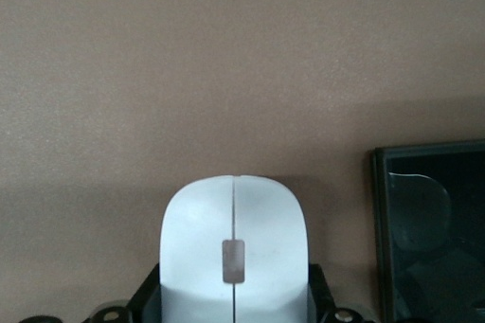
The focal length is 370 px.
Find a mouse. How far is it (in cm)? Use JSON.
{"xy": [233, 253], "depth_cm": 13.3}
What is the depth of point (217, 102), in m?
0.155
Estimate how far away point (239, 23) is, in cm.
15.5
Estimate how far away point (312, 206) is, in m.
0.156
